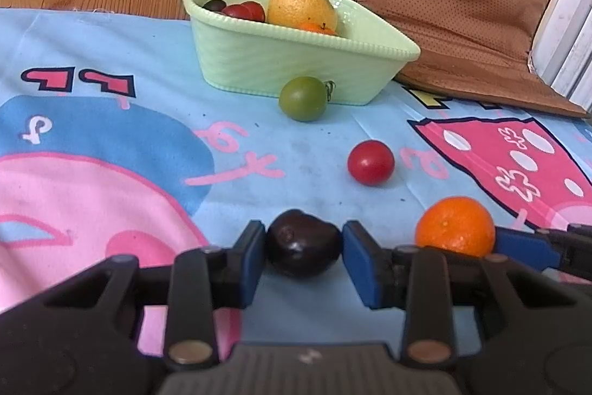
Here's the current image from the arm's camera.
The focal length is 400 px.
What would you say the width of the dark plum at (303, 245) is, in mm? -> Roughly 28 mm
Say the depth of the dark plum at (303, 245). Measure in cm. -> Roughly 14.3 cm
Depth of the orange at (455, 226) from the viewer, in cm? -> Roughly 16.8 cm
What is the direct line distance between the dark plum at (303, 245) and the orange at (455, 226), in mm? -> Roughly 72 mm
